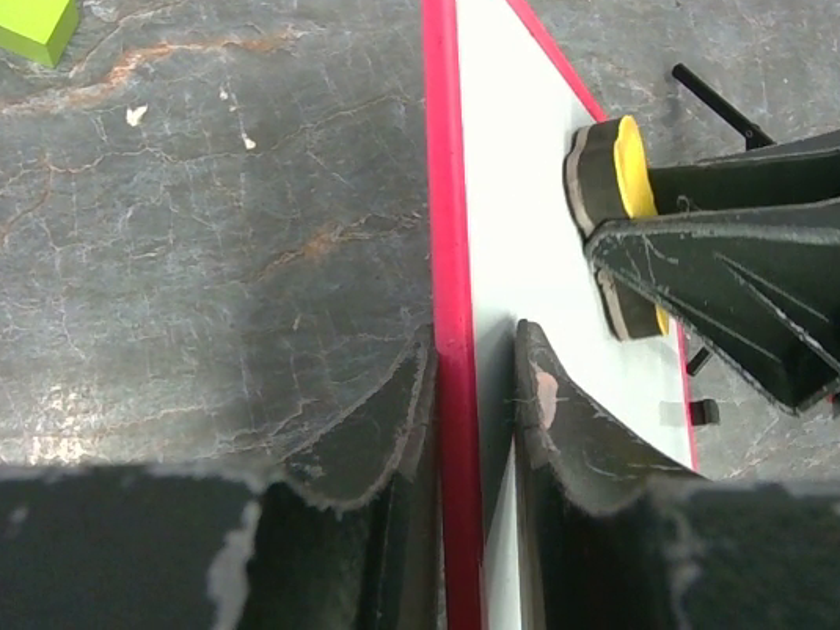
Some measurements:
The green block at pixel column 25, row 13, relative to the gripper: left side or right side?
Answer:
left
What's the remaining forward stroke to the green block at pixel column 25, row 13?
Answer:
15.6 cm
